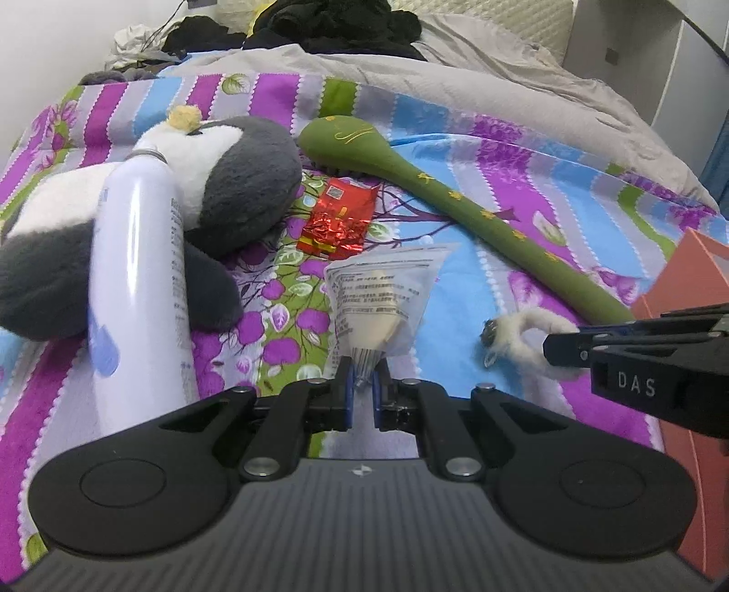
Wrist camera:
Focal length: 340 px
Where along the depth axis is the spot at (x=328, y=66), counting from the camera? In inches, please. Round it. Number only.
17
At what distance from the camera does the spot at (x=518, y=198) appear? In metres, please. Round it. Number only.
0.36
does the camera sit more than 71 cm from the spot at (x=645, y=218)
no
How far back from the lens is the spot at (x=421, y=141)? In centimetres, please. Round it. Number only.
41
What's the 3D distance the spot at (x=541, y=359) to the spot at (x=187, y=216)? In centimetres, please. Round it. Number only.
25
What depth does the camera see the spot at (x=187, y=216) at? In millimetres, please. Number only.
206
